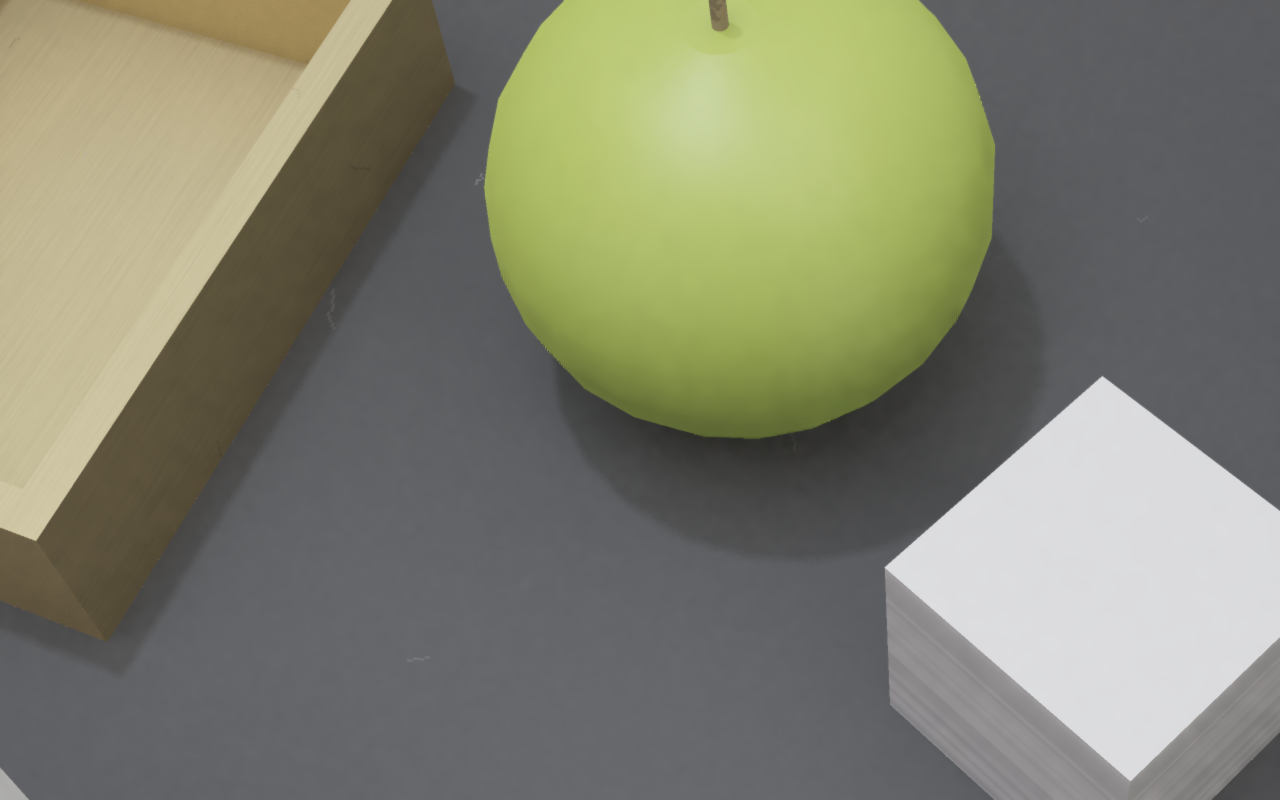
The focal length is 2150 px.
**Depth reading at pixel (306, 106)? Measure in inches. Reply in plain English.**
The distance from the camera to pixel (306, 106) is 14.2 inches.

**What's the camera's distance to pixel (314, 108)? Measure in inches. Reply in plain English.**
The range from the camera to pixel (314, 108) is 14.2 inches.

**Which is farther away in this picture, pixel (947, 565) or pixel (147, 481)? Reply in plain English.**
Of pixel (947, 565) and pixel (147, 481), the one farther from the camera is pixel (147, 481).

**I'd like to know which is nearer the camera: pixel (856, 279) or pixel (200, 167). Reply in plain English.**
Of pixel (856, 279) and pixel (200, 167), the one in front from the camera's view is pixel (856, 279).

